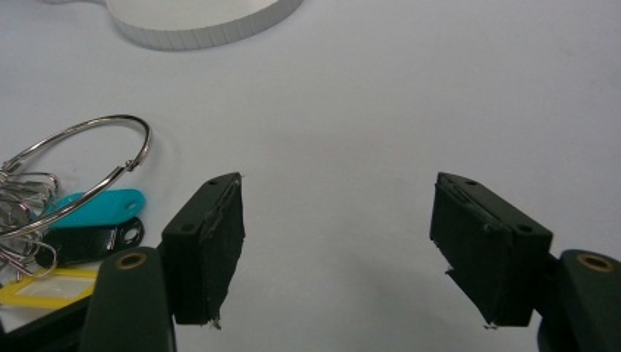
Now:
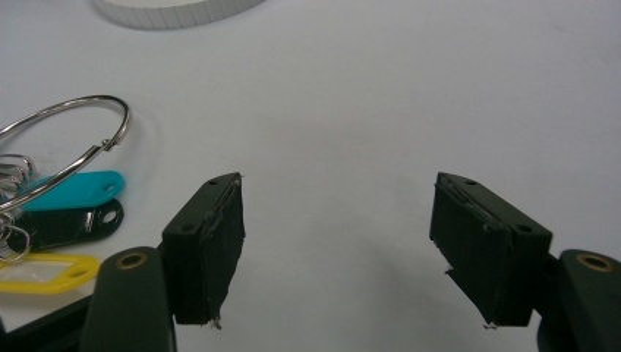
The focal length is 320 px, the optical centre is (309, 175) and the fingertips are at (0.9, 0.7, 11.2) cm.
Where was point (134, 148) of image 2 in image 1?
[154, 167]
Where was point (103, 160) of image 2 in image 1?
[126, 180]
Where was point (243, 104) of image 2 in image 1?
[257, 122]
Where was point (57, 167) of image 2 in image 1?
[81, 185]
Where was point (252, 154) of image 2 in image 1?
[262, 168]
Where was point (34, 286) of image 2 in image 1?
[58, 301]
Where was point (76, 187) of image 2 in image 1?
[100, 205]
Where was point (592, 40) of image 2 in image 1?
[599, 62]
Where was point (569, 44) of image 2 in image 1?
[576, 66]
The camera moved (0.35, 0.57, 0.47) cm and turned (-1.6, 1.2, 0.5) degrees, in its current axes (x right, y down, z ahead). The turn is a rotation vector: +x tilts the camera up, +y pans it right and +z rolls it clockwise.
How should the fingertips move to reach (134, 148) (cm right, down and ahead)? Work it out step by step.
In image 1: (154, 167)
Lens distortion: small
Without the rotation = (154, 167) rotated by (1.6, -1.2, -0.5) degrees = (145, 159)
Disparity in x = 145 - 134 = 11 px
Pixels from centre = 145 - 309 = -164 px
Depth = (focal length × move right - pixels from centre × move ahead) / disparity = (320 × 0.35 - (-164) × 0.47) / 11 = (112 - (-77.08)) / 11 = 189.08 / 11 = 17.2 cm
Right of the camera = (x - centre x) × depth / focal length = (134 - 309) × 17.2 / 320 = -9.4 cm
Down from the camera = (y - centre y) × depth / focal length = (148 - 175) × 17.2 / 320 = -1.5 cm
Offset = (right, down, depth) - fingertips = (-9.4, -1.5, 17.2) - (0.9, 0.7, 11.2) = (-10.3, -2.2, 6.0) cm
Between the fingers? no
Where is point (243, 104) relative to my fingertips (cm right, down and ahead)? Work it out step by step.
In image 1: (257, 122)
Lens distortion: small
Without the rotation = (257, 122) rotated by (1.6, -1.2, -0.5) degrees = (249, 113)
Disparity in y = 113 - 104 = 9 px, too small to triangulate
Depth by eye ≈ 17.9 cm
Right of the camera = (x - centre x) × depth / focal length = (243 - 309) × 17.9 / 320 = -3.7 cm
Down from the camera = (y - centre y) × depth / focal length = (104 - 175) × 17.9 / 320 = -4.0 cm
Offset = (right, down, depth) - fingertips = (-3.7, -4.0, 17.9) - (0.9, 0.7, 11.2) = (-4.6, -4.7, 6.7) cm
Between the fingers? no
